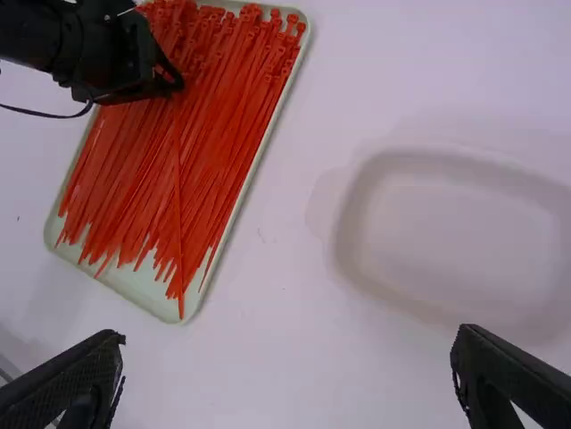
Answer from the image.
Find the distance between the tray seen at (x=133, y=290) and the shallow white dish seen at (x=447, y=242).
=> 0.341m
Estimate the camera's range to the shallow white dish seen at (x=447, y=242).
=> 0.303m
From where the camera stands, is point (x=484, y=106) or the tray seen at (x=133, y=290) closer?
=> point (x=484, y=106)
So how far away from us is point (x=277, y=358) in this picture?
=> 0.339m
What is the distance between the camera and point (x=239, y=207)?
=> 0.376m
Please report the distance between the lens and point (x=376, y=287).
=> 0.317m
